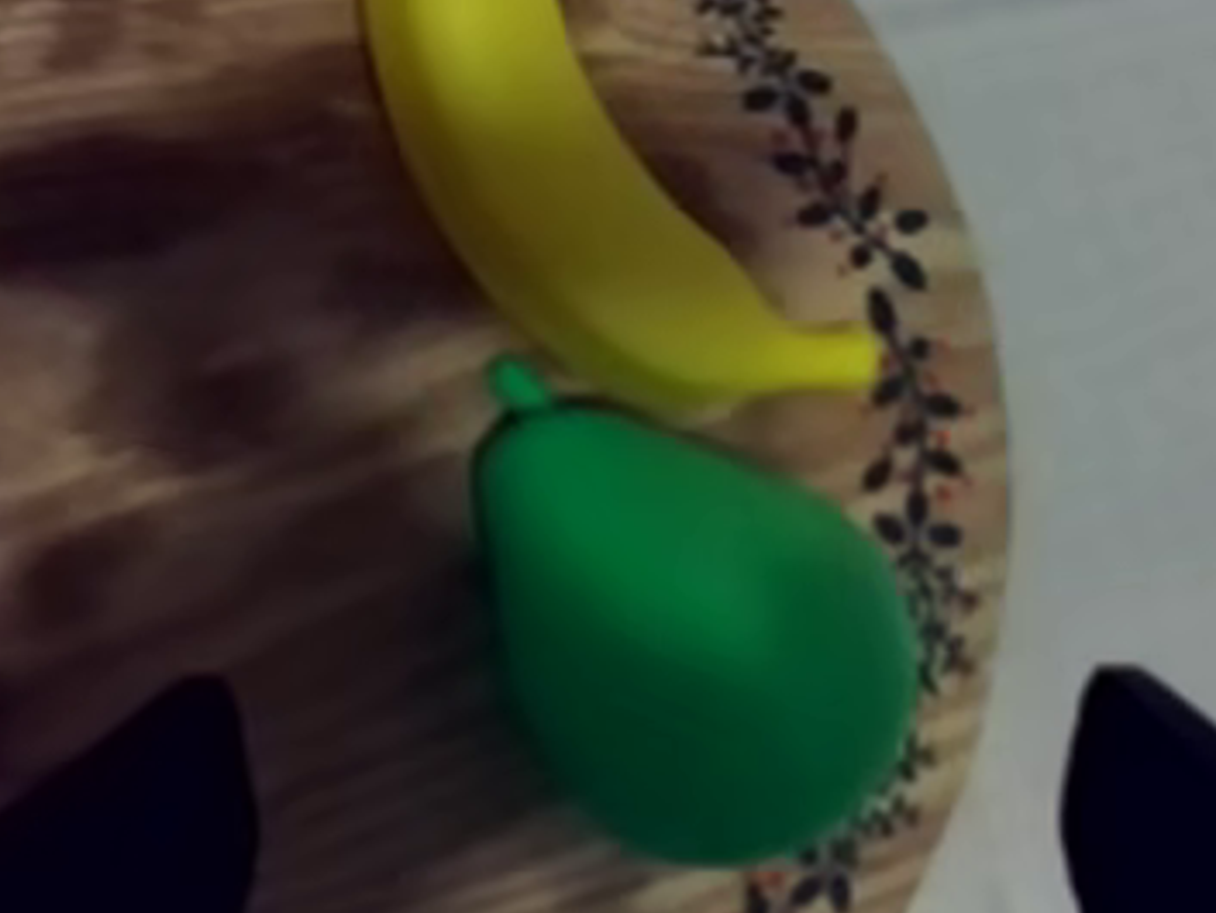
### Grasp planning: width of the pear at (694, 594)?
2.6 inches.

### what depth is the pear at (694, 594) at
7.1 inches.

